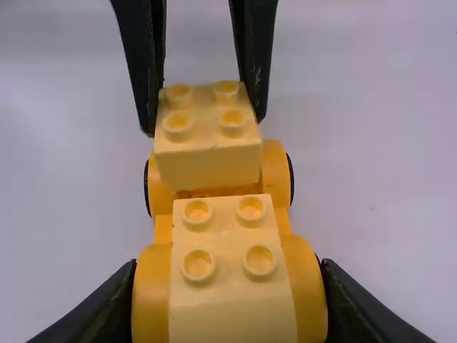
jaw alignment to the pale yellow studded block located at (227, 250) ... 0.001 meters left; 0.020 meters up
